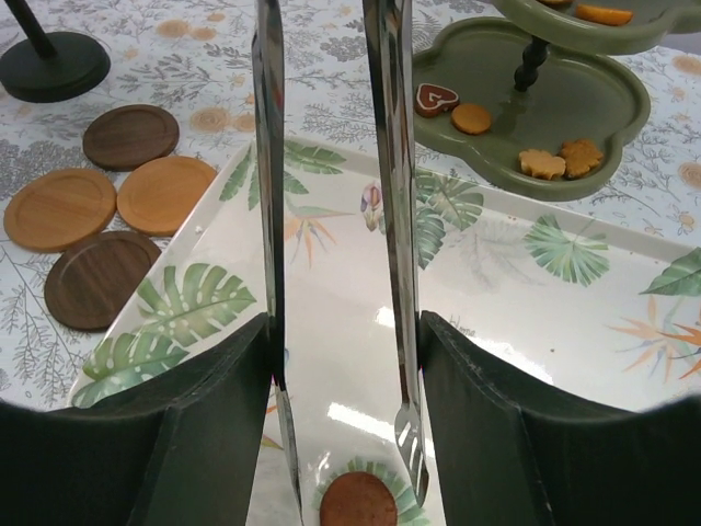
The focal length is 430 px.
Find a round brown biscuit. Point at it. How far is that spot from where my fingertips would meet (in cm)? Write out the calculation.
Where the fingertips would meet: at (347, 323), depth ≈ 14.9 cm
Round brown biscuit: at (471, 119), depth ≈ 44.0 cm
Ahead = object depth − fingertip depth = 44.0 − 14.9 = 29.1 cm
Right of the fingertips ≈ 12.5 cm
Down from the fingertips ≈ -17.1 cm
Total distance = √(ahead² + right² + down²) = √(29.1² + 12.5² + (-17.1)²) = 36.0 cm
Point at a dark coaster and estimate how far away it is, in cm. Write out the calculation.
Pixel: (91, 282)
Opposite edges: (62, 324), (125, 231)
Apparent size = √((125 − 62)² + (324 − 231)²) = 112 px
Actual size ≈ 8.6 cm
Depth = focal length × actual size ÷ apparent size = 430 × 8.6 ÷ 112 = 33.0 cm
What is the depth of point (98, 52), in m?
0.474
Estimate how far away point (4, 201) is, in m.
0.376
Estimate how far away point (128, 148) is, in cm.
40.7
